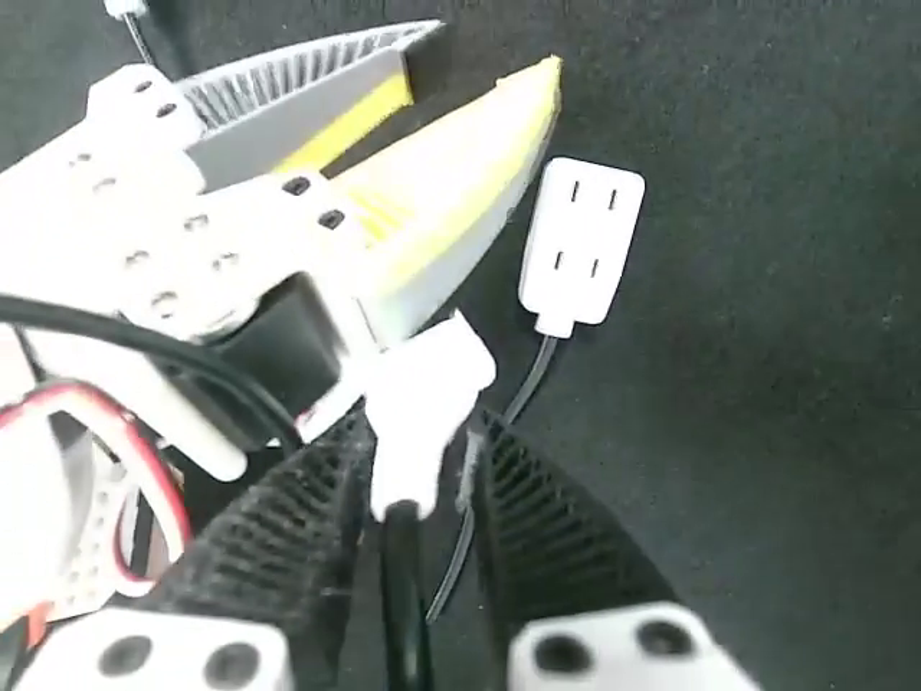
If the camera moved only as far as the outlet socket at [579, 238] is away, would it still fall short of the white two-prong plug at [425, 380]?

no

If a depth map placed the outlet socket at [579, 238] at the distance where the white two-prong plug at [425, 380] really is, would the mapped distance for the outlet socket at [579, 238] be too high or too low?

too low

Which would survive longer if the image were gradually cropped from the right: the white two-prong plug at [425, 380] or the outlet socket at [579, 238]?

the white two-prong plug

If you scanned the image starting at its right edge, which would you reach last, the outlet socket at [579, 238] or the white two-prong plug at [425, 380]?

the white two-prong plug

